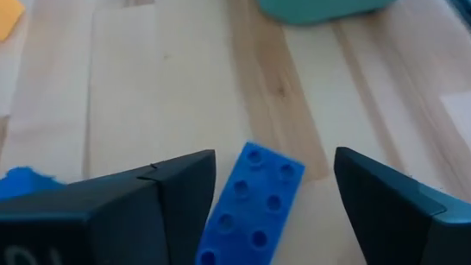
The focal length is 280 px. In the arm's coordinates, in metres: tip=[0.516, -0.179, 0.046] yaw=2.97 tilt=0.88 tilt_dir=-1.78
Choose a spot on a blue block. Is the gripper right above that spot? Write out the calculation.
Blue block: at (251, 205)
Going straight down, the gripper lands at: (268, 183)
Error right in the image ≈ -0.008 m
Error up in the image ≈ -0.011 m
Image right, in the arm's axes = (cos(yaw), sin(yaw)) = (cos(2.97), sin(2.97)) = (-0.985, 0.171)
Image up, in the arm's axes = (-sin(yaw), cos(yaw)) = (-0.171, -0.985)
Move = error right × image right + error up × image up = -0.008 × (-0.985, 0.171) + (-0.011) × (-0.171, -0.985) = (0.010, 0.009) m
Target = tip + move = (0.516, -0.179) + (0.010, 0.009) = (0.526, -0.170) m
Length of the move = √(0.010² + 0.009²) = 0.013 m
Lined up (within 0.02 m)? 0.013 < 0.02, so yes
